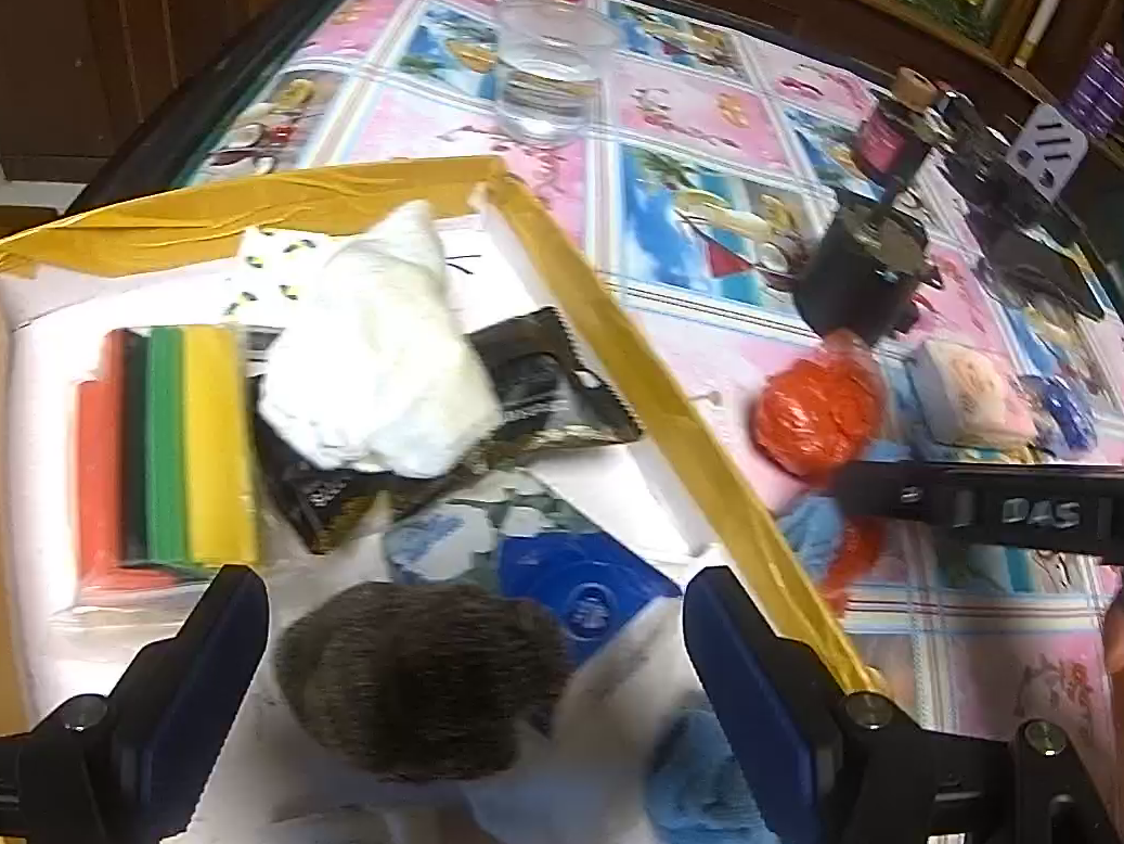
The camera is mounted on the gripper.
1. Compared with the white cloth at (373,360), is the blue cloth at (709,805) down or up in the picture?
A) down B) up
A)
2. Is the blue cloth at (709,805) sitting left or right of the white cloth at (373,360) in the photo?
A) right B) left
A)
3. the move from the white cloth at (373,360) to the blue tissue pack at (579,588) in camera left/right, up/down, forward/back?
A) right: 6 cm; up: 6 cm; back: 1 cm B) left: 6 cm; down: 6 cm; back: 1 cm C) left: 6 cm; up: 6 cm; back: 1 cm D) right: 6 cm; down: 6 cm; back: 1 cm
D)
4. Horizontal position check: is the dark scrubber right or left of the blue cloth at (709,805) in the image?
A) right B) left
B)
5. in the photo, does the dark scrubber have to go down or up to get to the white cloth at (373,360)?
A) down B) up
B)
